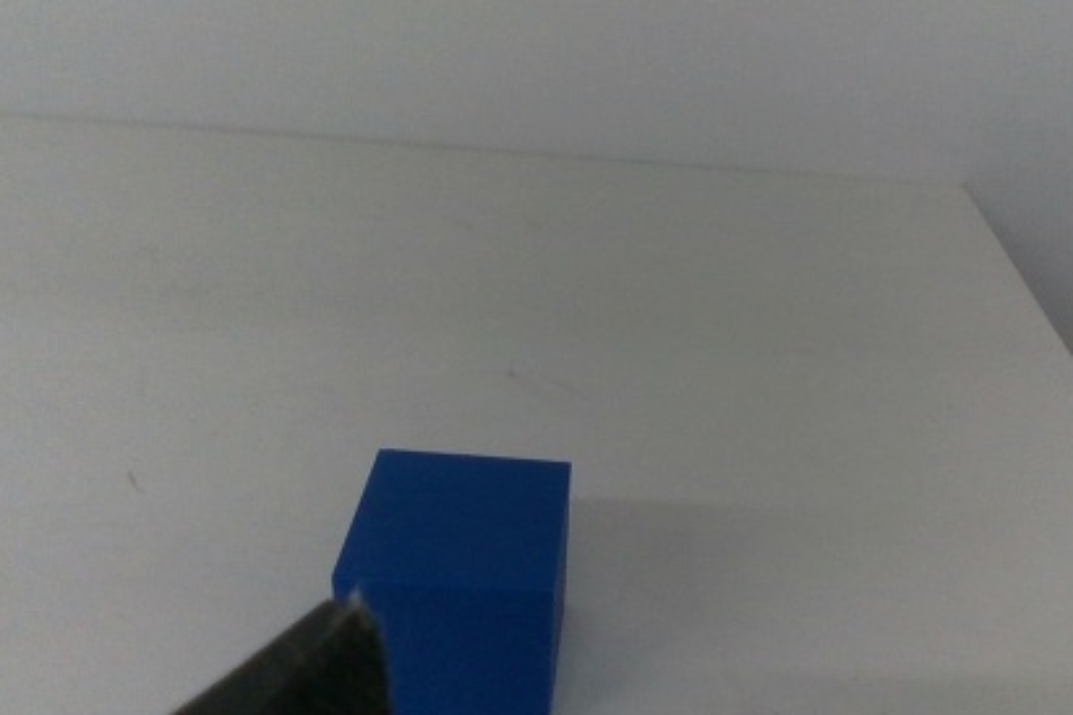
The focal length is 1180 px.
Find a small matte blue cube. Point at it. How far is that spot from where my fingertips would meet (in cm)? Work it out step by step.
Where the fingertips would meet: at (744, 689), depth ≈ 11.9 cm
Small matte blue cube: at (455, 551), depth ≈ 27.6 cm
Forward = object depth - fingertip depth = 27.6 - 11.9 = 15.7 cm
Right of the fingertips ≈ -5.8 cm
Down from the fingertips ≈ 1.0 cm
Straight-line distance = √(forward² + right² + down²) = √(15.7² + (-5.8)² + 1.0²) = 16.8 cm
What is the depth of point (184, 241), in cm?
51.8
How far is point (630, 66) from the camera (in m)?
0.625
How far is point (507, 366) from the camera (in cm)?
45.2
